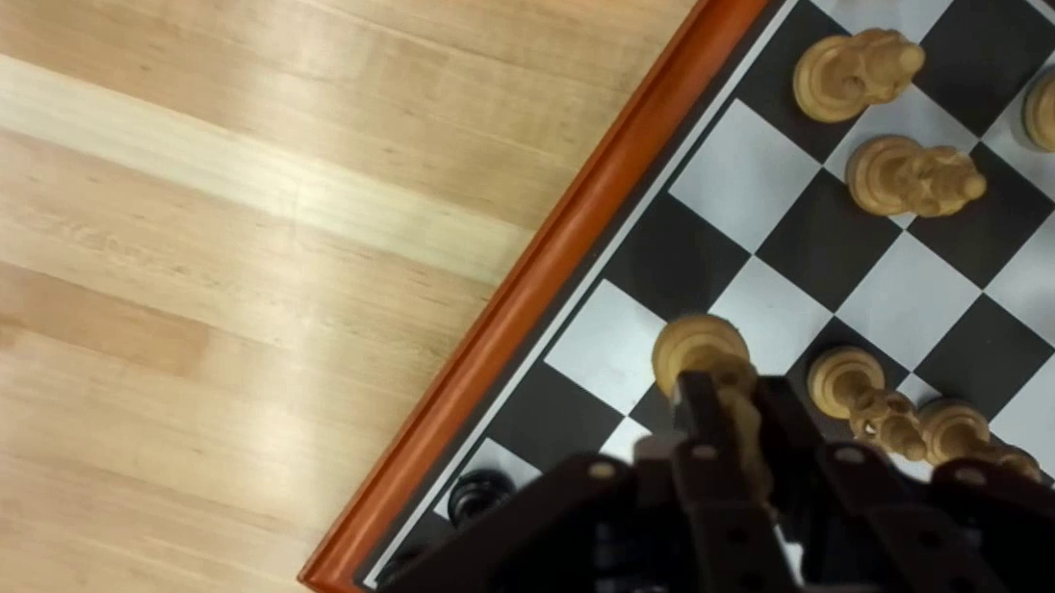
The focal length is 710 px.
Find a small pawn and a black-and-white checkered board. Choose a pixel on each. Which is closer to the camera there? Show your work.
Small pawn: pixel (903, 176), depth: about 21.2 cm
Black-and-white checkered board: pixel (971, 295), depth: about 26.5 cm
Comparison: 21.2 < 26.5
Answer: small pawn
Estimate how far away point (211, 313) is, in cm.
28.7
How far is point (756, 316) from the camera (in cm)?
26.8
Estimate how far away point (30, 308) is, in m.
0.287
